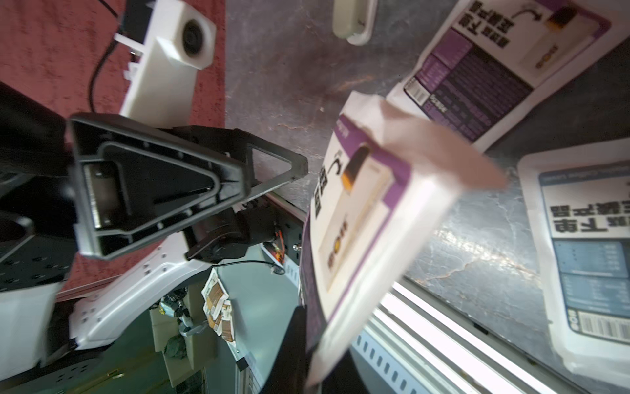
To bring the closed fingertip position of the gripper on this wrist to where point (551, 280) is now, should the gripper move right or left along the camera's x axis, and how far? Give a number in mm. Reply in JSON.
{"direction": "right", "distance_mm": 158}

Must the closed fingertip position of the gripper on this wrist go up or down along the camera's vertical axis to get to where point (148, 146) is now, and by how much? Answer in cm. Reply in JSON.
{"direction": "up", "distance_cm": 7.1}

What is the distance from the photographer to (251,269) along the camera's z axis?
1.762 feet

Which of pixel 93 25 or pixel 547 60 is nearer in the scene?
pixel 547 60

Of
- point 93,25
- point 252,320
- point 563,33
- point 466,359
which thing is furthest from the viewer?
point 252,320

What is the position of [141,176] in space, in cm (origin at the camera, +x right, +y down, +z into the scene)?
(-8.3, -0.8, 10.8)

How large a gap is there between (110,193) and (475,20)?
261 millimetres

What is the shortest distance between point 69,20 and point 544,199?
69.2cm

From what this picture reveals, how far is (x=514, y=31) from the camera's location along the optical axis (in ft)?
0.501

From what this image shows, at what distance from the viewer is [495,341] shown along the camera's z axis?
192 mm

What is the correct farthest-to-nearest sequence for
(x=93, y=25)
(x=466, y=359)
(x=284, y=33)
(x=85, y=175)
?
(x=93, y=25) > (x=284, y=33) > (x=466, y=359) > (x=85, y=175)

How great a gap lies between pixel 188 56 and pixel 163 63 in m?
0.016

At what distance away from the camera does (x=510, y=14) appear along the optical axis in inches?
6.05

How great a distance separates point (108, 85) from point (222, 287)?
559 millimetres

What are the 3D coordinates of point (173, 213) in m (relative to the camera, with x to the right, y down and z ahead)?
(-0.066, 0.009, 0.107)

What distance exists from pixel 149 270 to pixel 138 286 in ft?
0.070

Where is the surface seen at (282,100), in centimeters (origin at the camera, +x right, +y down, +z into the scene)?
(-4.8, -14.4, 36.9)

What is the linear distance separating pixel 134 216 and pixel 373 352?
308 millimetres

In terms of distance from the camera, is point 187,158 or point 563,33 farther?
point 563,33

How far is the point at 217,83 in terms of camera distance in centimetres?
57.1

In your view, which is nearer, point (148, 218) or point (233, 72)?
point (148, 218)

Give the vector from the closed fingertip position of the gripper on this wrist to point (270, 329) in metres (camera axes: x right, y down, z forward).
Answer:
(-0.094, 0.240, 0.411)

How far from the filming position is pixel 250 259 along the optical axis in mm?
492

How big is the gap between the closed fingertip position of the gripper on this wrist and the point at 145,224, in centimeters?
8.9

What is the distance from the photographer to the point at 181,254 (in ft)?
1.010

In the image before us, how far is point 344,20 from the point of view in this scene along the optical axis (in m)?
0.220

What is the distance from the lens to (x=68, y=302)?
312 millimetres
